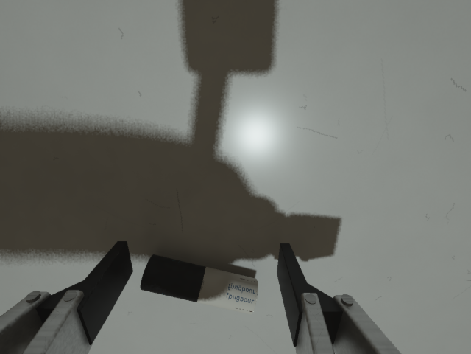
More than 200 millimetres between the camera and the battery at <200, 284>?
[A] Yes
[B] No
[B]
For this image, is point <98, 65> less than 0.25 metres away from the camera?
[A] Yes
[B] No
[A]
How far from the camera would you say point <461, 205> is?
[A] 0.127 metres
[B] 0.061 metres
[A]
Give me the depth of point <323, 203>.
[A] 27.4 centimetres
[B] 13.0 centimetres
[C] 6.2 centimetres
[B]
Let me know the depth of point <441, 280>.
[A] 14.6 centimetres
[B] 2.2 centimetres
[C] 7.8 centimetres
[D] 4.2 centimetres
[A]
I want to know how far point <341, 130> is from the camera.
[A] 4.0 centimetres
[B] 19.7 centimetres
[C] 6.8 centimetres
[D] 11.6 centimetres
[D]
